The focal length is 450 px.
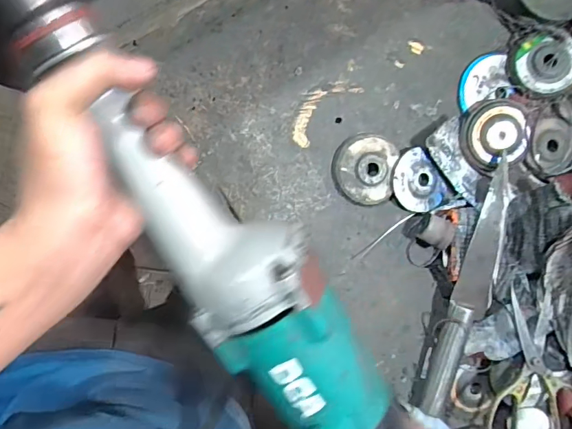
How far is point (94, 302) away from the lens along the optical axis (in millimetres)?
620

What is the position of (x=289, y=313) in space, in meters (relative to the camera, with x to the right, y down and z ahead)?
(0.002, 0.062, 0.279)

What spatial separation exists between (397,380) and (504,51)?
0.421 metres

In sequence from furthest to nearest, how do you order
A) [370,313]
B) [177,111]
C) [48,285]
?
[370,313] → [177,111] → [48,285]

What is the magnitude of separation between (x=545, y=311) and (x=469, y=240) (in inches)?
4.69

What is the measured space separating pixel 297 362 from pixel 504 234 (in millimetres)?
355

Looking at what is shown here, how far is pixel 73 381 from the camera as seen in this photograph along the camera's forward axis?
0.427 metres

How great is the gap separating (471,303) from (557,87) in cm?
27.0

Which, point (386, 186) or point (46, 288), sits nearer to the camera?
point (46, 288)

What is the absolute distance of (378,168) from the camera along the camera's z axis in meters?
0.515

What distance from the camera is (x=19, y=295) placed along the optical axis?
0.228 m

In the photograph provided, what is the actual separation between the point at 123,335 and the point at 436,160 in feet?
1.404

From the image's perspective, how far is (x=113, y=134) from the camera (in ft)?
0.845

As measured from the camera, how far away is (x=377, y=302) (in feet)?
1.786

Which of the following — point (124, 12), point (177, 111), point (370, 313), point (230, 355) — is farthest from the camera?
point (370, 313)

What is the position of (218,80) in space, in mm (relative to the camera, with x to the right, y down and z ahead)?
(-74, -149, 495)

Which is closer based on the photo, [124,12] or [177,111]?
[124,12]

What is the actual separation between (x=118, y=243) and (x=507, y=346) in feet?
1.558

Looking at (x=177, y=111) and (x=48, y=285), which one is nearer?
(x=48, y=285)

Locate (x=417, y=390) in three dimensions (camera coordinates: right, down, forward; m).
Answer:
(0.163, 0.218, 0.555)

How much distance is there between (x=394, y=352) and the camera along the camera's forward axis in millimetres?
556

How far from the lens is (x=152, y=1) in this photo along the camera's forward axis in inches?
13.54

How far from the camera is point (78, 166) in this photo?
23.1 centimetres
